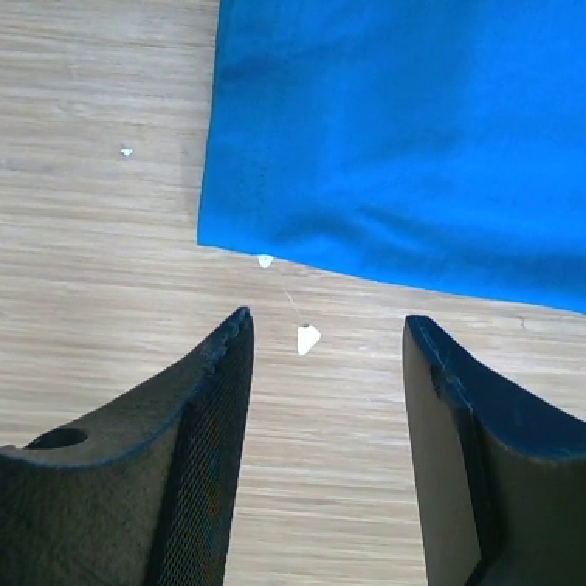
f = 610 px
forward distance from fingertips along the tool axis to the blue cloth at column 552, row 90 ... 2.8 in
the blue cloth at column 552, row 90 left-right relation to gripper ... right
